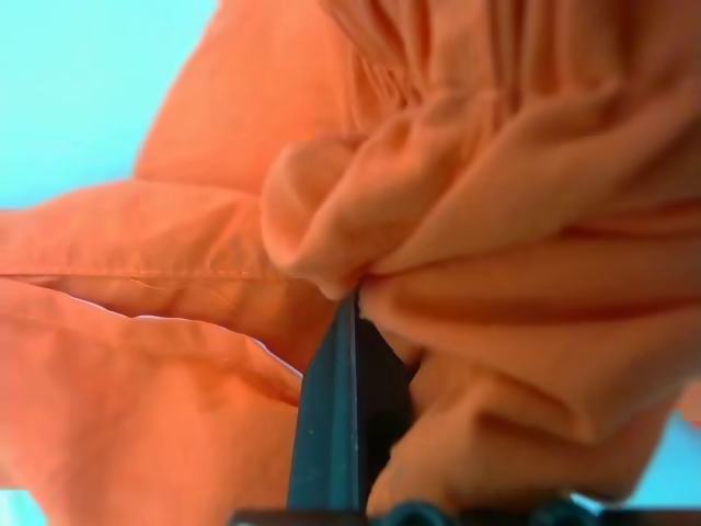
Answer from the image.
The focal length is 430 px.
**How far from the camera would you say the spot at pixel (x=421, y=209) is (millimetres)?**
67

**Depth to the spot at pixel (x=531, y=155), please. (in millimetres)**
65

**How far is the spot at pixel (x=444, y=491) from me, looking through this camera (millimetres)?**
61

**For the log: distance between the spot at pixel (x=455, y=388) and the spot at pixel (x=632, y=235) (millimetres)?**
36

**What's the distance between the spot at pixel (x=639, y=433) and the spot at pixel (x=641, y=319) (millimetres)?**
20

